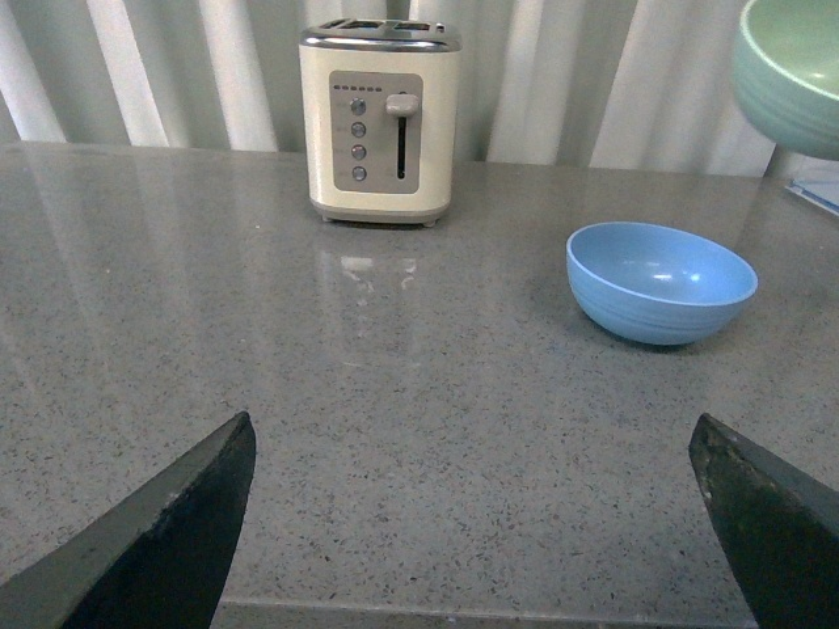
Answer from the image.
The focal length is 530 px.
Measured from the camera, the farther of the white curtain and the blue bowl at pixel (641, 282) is the white curtain.
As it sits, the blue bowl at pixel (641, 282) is 5.9 centimetres tall.
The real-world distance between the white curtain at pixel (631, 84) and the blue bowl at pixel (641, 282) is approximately 42.5 centimetres.
